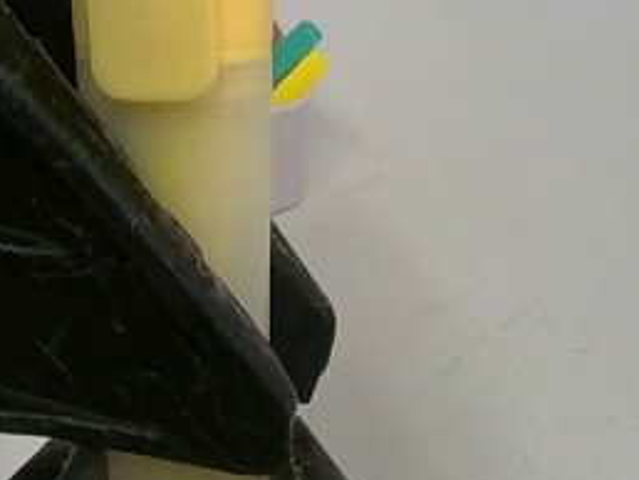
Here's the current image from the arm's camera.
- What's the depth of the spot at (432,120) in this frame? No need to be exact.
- It's roughly 54 cm from the lens.
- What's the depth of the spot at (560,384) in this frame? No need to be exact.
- It's roughly 44 cm from the lens.
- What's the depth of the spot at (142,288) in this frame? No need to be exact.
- It's roughly 11 cm from the lens.
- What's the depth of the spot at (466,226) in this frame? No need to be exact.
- It's roughly 50 cm from the lens.
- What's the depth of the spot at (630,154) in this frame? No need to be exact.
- It's roughly 53 cm from the lens.
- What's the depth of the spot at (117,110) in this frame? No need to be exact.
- It's roughly 11 cm from the lens.
